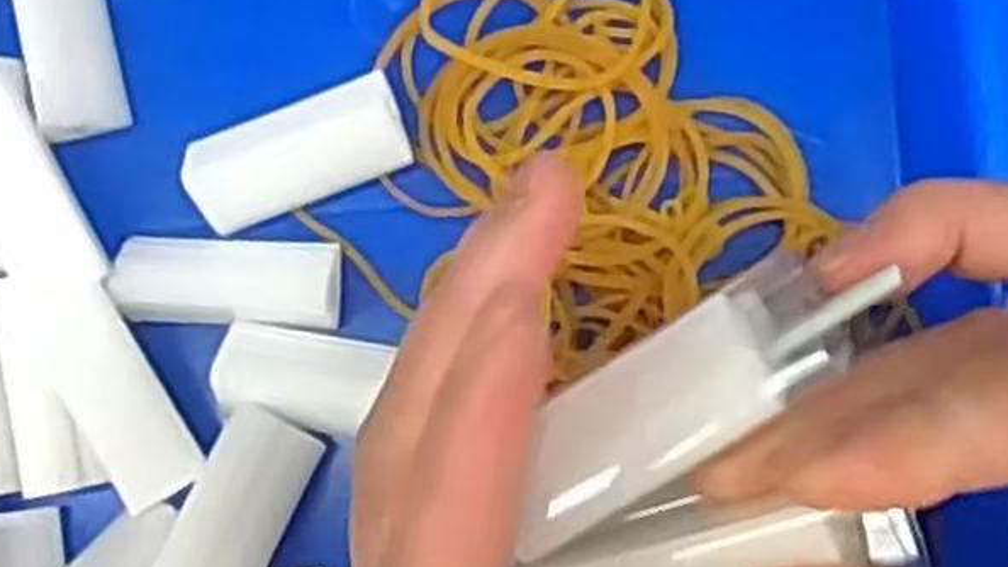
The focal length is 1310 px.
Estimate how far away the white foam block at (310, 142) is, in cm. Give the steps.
Edge pixels: (189, 199), (403, 115)
Actual span ~ 4.8 cm
Span in the image = sqrt((403 - 189)**2 + (199 - 115)**2) = 230 px
Distance = focal length * actual span / span in the image = 1310 * 4.8 / 230 = 27.3 cm
